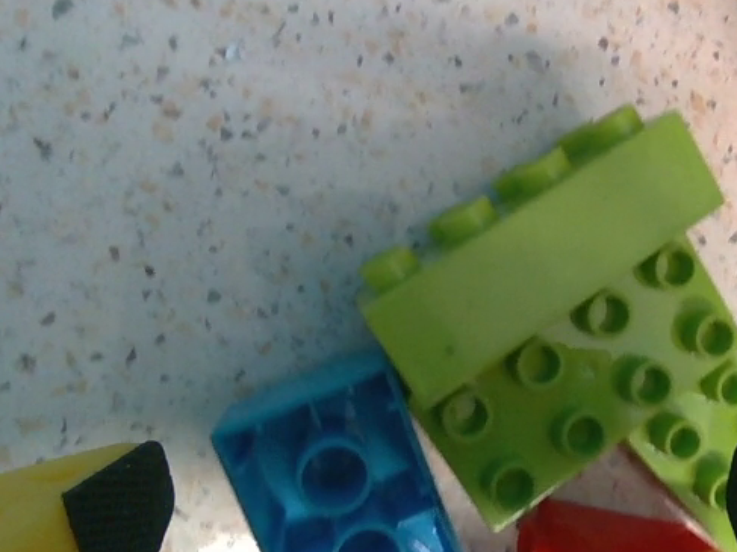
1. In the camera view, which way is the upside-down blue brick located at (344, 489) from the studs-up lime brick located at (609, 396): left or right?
left
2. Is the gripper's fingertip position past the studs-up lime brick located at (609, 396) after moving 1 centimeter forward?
no
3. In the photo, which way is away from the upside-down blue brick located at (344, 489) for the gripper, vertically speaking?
up
